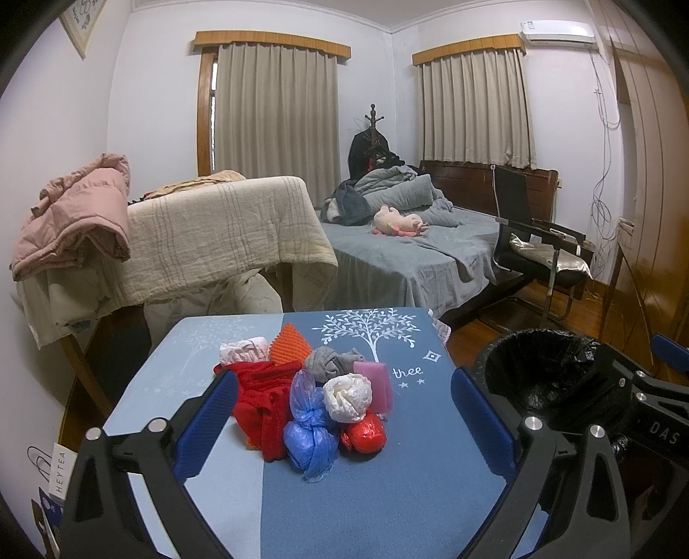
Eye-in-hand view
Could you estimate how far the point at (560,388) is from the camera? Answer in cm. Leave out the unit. 38.8
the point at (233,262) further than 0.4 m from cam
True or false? True
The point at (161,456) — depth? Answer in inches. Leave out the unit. 2.0
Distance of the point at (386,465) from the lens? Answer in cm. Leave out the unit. 25.1
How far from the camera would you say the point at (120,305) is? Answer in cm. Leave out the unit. 56.6
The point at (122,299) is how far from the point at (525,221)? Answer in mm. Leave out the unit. 1968
